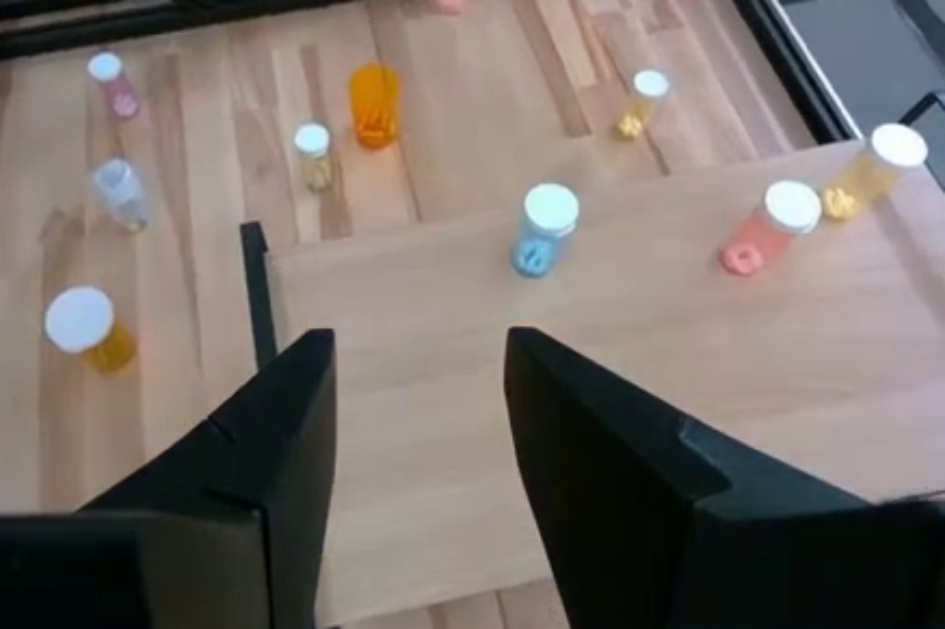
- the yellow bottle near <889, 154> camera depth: 0.35m
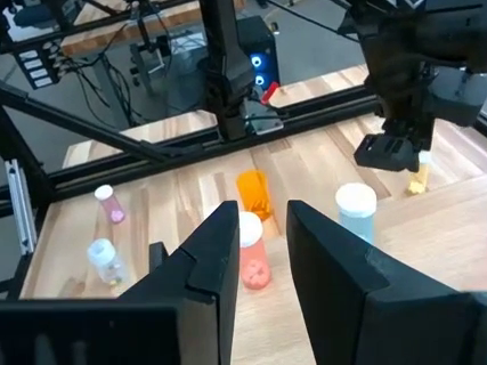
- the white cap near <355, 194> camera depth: 0.25m
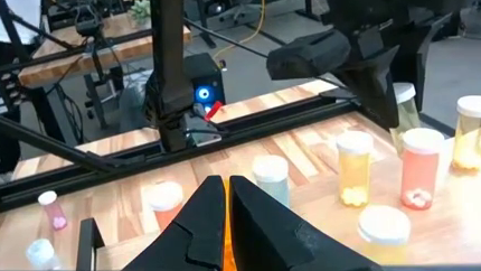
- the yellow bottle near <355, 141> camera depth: 0.28m
